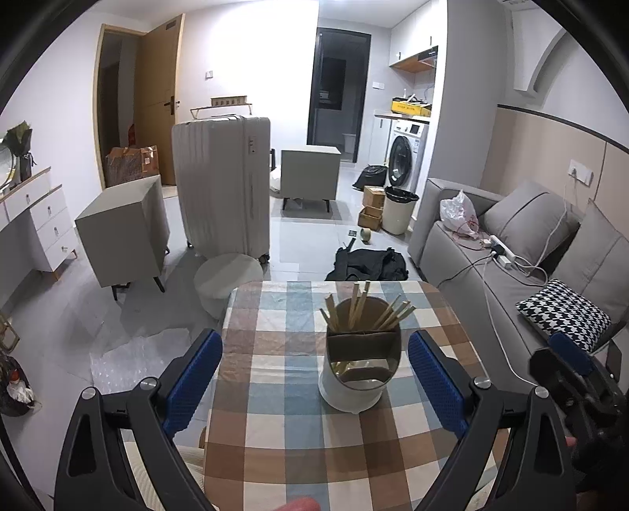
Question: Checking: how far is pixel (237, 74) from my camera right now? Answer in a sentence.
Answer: Pixel (237, 74) appears at a camera distance of 194.6 cm.

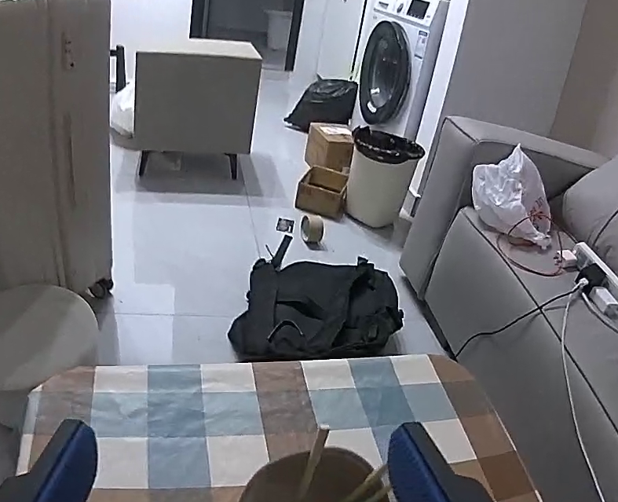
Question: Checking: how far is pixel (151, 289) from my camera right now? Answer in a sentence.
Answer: Pixel (151, 289) appears at a camera distance of 120.2 cm.

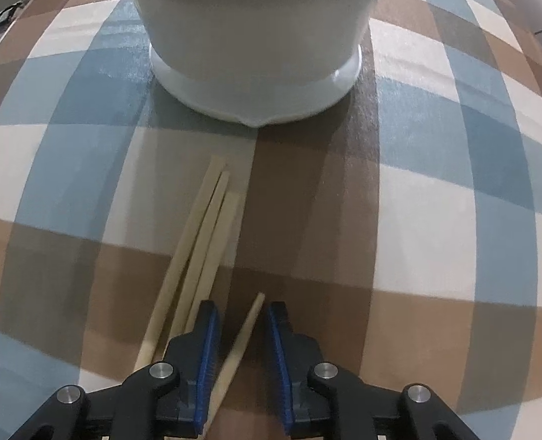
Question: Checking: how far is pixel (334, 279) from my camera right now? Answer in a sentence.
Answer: Pixel (334, 279) appears at a camera distance of 13.4 cm.

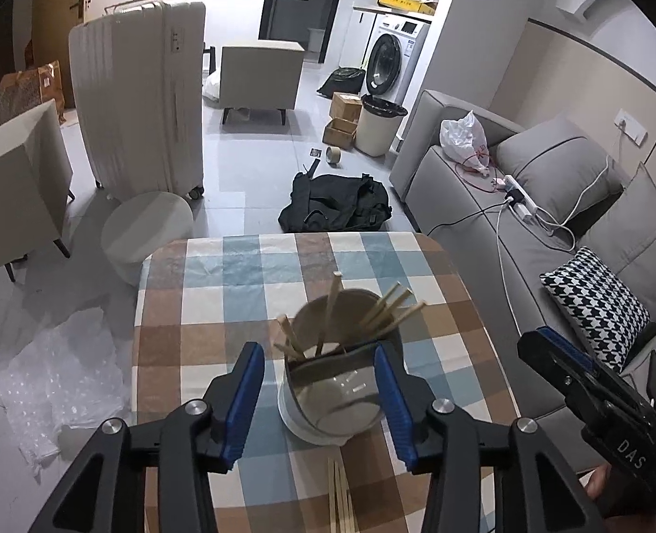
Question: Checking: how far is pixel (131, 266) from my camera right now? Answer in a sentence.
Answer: Pixel (131, 266) appears at a camera distance of 61.7 cm.

